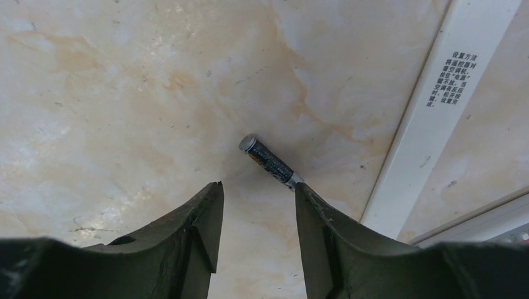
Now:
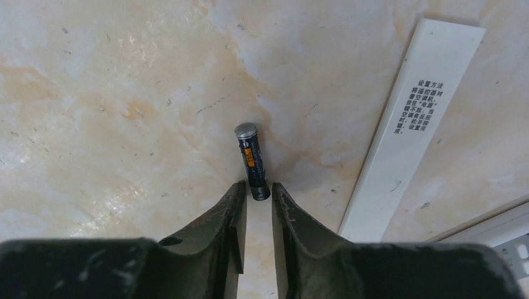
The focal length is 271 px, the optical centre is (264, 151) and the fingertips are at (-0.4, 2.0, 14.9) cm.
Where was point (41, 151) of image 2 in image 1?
[82, 122]
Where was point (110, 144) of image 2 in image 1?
[148, 115]
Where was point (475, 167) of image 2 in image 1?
[503, 144]
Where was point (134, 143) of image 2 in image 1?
[172, 115]
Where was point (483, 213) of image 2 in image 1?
[509, 194]
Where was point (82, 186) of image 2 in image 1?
[118, 159]
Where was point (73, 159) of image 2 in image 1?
[112, 131]
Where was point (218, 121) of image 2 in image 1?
[255, 93]
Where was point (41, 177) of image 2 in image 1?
[80, 149]
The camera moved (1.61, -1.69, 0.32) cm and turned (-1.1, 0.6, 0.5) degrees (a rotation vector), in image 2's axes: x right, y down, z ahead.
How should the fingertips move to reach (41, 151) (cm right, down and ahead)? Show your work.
Same point in image 1: (82, 122)
Lens distortion: small
Corrected for the turn = (82, 122) rotated by (1.1, -0.6, -0.5) degrees = (77, 118)
Parallax in x = 77 - 41 = 36 px
Pixels from centre = 77 - 264 = -187 px
Depth = (focal length * move right - pixels from centre * move ahead) / parallax = (271 * 1.61 - (-187) * 0.32) / 36 = (436.31 - (-59.84)) / 36 = 496.15 / 36 = 13.8 cm
Right of the camera: about -11.6 cm
Down from the camera: about 0.0 cm
Offset = (right, down, depth) - fingertips = (-11.6, 0.0, 13.8) - (-0.4, 2.0, 14.9) = (-11.2, -2.0, -1.1) cm
Is that point where the fingertips would close? no
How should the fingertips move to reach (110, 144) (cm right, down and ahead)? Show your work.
Same point in image 1: (148, 115)
Lens distortion: small
Corrected for the turn = (148, 115) rotated by (1.1, -0.6, -0.5) degrees = (144, 111)
Parallax in x = 144 - 110 = 34 px
Pixels from centre = 144 - 264 = -120 px
Depth = (focal length * move right - pixels from centre * move ahead) / parallax = (271 * 1.61 - (-120) * 0.32) / 34 = (436.31 - (-38.4)) / 34 = 474.71 / 34 = 14.0 cm
Right of the camera = (x - centre x) * depth / focal length = (110 - 264) * 14.0 / 271 = -8.0 cm
Down from the camera = (y - centre y) * depth / focal length = (144 - 151) * 14.0 / 271 = -0.4 cm
Offset = (right, down, depth) - fingertips = (-8.0, -0.4, 14.0) - (-0.4, 2.0, 14.9) = (-7.6, -2.4, -0.9) cm
Is that point where the fingertips would close? no
